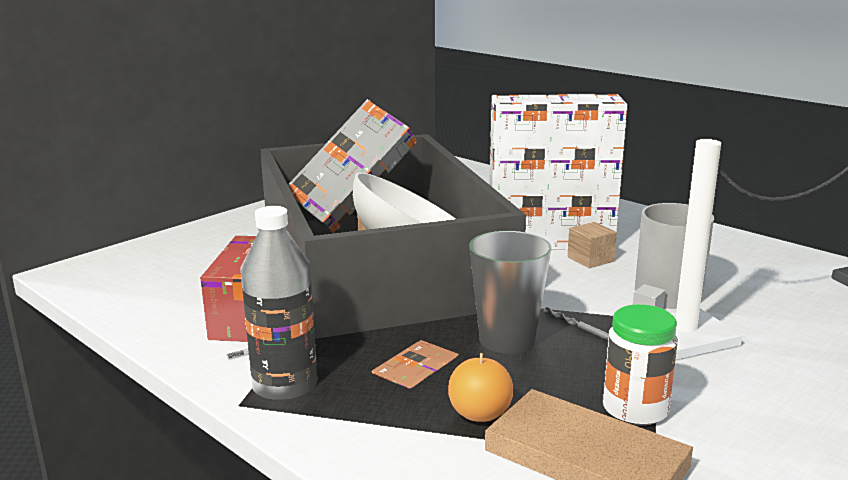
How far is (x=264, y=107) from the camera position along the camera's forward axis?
1.35m

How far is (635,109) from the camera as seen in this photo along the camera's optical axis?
488.2 cm

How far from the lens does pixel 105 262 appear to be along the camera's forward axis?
3.811ft

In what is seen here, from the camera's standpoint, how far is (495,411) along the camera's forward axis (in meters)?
0.78

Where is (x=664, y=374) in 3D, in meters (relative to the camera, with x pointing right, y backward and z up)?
(0.220, -0.771, -0.123)

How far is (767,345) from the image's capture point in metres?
0.93

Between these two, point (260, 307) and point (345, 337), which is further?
point (345, 337)

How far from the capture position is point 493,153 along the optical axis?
113.9 cm

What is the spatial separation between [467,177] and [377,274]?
240 millimetres

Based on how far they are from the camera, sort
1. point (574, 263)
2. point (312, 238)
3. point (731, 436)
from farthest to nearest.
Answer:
point (574, 263)
point (312, 238)
point (731, 436)

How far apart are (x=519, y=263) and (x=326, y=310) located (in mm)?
230

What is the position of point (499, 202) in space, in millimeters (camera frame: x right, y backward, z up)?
(92, -1023, 46)

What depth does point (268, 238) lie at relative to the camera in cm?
79.5

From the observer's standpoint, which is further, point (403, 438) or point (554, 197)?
point (554, 197)

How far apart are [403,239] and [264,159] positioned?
35.1 centimetres

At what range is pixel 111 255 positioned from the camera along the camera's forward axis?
1.18 meters

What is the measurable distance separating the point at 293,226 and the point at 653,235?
426 mm
